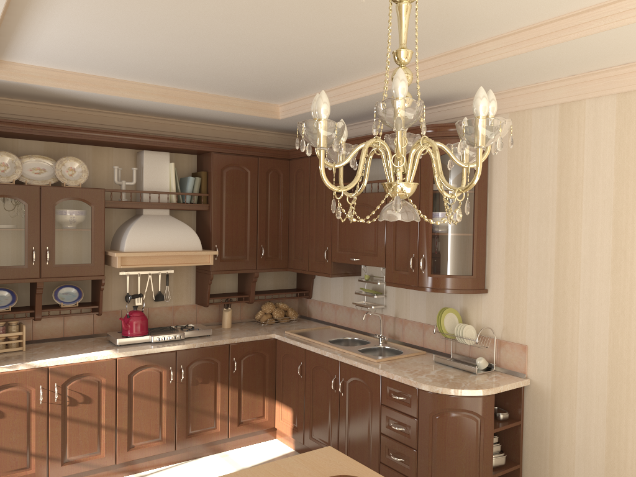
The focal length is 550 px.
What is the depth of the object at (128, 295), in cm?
417.0
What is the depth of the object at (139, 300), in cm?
422.1
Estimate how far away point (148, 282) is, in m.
4.26
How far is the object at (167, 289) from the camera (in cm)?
434.9
